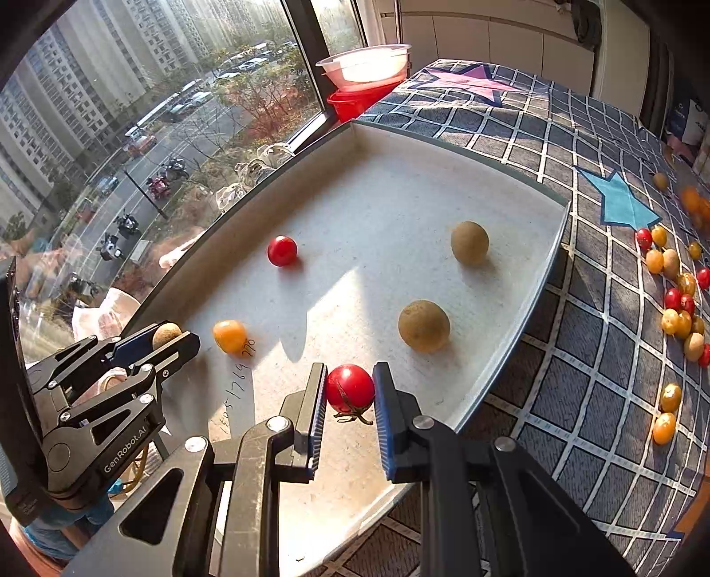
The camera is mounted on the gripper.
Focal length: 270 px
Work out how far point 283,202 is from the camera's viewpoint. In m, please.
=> Somewhere near 0.219 m.
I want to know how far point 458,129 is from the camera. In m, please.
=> It's 0.244 m away.
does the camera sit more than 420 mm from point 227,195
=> yes
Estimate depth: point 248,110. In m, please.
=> Approximately 0.864 m.
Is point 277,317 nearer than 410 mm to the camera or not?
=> yes
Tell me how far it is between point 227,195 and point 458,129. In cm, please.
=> Straight line: 70.9 cm.
